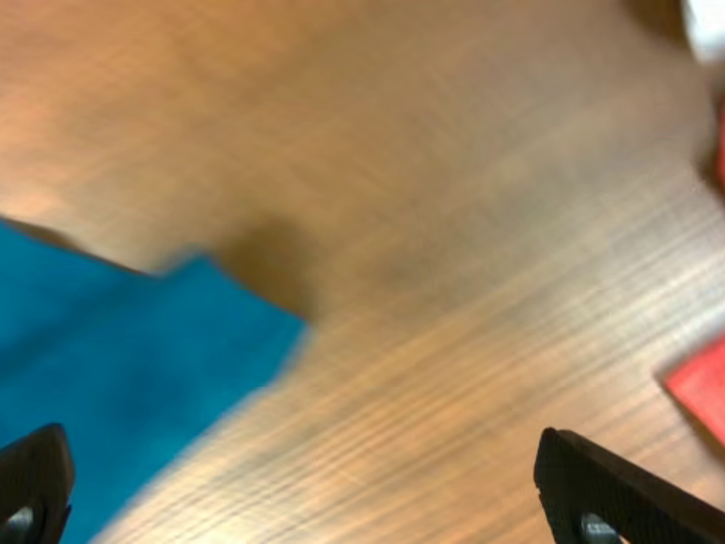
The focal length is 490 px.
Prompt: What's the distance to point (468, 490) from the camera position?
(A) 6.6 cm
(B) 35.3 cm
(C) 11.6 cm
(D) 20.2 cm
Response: D

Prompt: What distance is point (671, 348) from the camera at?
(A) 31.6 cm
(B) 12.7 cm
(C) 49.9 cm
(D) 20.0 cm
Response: D

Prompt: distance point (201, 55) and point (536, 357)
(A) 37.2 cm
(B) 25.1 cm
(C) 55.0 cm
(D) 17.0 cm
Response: D

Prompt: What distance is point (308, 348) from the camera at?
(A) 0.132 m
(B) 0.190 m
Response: B

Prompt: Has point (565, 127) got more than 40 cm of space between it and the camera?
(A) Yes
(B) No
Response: B

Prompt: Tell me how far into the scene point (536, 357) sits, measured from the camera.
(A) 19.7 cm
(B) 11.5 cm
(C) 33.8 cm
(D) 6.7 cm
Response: A

